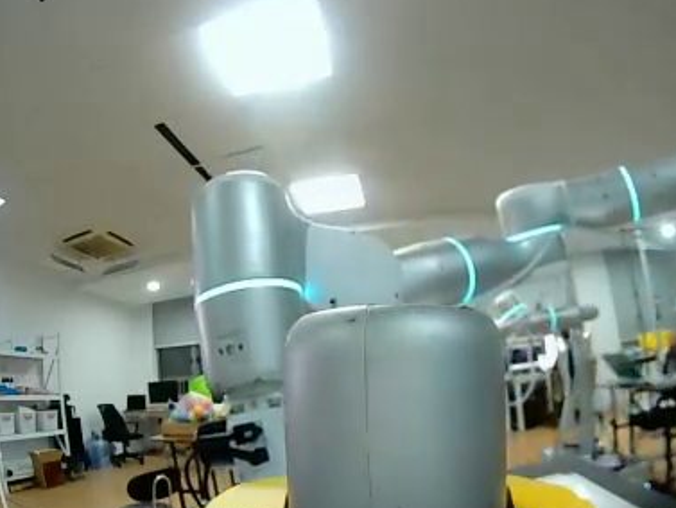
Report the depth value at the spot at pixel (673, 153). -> The depth is 246.4 cm.
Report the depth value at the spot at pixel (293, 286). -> The depth is 31.7 cm.
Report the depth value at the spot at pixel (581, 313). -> The depth is 170.9 cm.
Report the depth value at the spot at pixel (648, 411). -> The depth is 167.4 cm.
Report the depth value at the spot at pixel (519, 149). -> The depth is 279.2 cm.
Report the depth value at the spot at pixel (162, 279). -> The depth is 473.1 cm.
